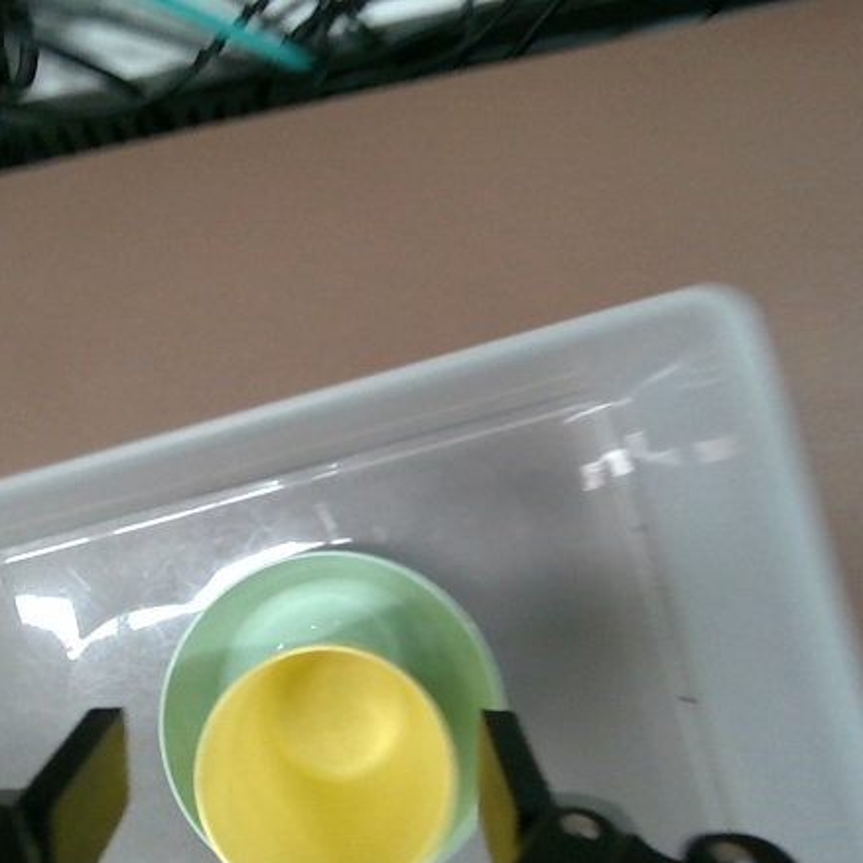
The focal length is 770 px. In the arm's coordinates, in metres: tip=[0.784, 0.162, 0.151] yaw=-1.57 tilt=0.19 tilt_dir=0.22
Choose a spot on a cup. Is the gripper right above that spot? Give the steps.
Cup: pixel (318, 599)
Where the gripper would land: (338, 677)
Gap right in the image ~ -0.009 m
Gap up in the image ~ 0.029 m
Image right, in the arm's axes = (cos(yaw), sin(yaw)) = (cos(-1.57), sin(-1.57)) = (0.001, -1.000)
Image up, in the arm's axes = (-sin(yaw), cos(yaw)) = (1.000, 0.001)
Move = gap right * image right + gap up * image up = -0.009 * (0.001, -1.000) + 0.029 * (1.000, 0.001) = (0.029, 0.009) m
Goal = tip + move = (0.784, 0.162) + (0.029, 0.009) = (0.813, 0.171) m
Length of the move = sqrt(0.029**2 + 0.009**2) = 0.030 m
Lined up (within 0.02 m)? 0.030 >= 0.02, so no
